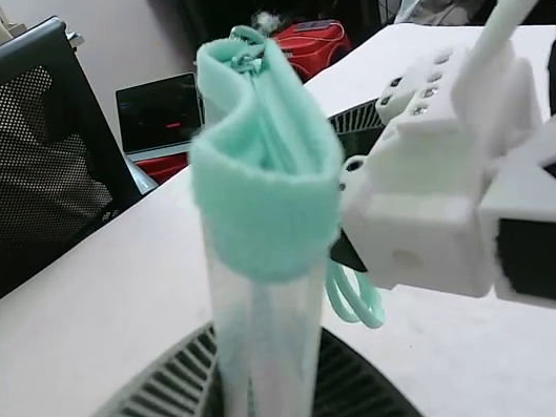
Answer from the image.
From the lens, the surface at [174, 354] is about 0.15m away.
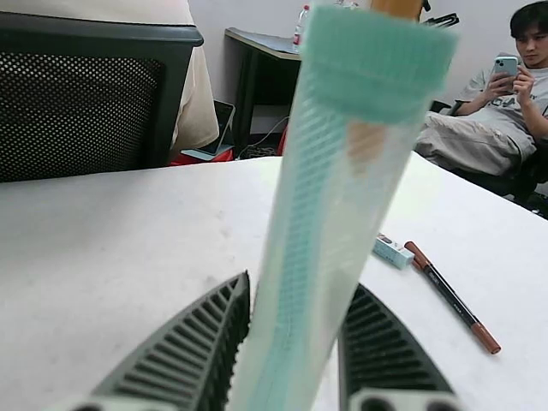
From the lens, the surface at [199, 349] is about 0.10m away.
